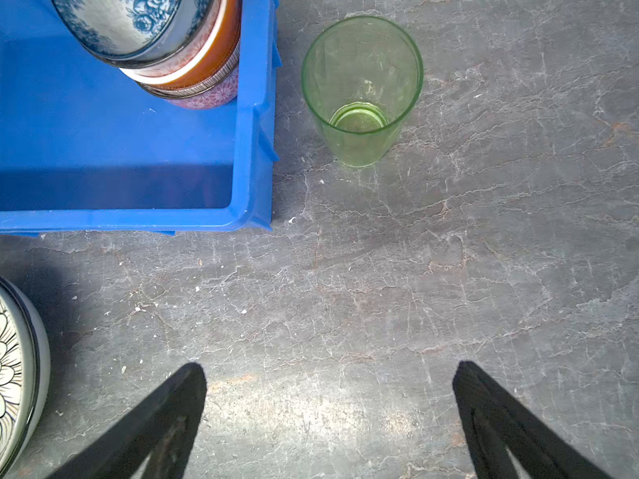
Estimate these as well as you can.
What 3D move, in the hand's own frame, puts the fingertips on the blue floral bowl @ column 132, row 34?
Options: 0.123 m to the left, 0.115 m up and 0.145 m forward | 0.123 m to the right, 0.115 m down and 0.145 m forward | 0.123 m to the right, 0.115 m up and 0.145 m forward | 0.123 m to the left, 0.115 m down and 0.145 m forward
0.123 m to the left, 0.115 m up and 0.145 m forward

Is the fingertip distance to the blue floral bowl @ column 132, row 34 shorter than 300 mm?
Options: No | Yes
Yes

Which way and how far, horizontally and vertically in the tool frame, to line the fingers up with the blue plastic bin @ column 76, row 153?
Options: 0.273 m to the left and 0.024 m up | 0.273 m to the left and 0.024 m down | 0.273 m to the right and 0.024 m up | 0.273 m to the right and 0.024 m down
0.273 m to the left and 0.024 m up

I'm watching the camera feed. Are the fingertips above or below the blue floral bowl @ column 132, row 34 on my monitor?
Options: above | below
below

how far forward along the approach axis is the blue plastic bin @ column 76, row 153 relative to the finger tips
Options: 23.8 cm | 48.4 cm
23.8 cm

